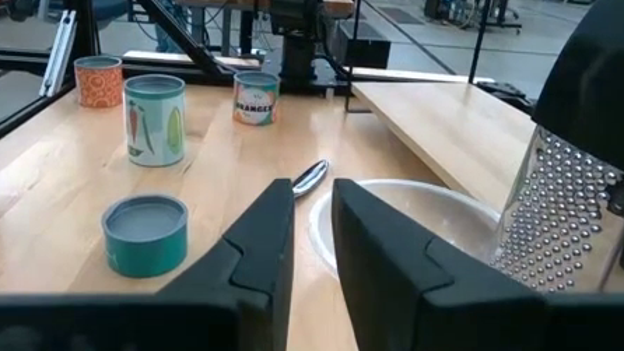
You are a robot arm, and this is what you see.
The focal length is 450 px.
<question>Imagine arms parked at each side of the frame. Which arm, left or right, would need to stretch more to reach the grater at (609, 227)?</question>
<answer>left</answer>
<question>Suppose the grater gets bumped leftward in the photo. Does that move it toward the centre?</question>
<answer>yes</answer>
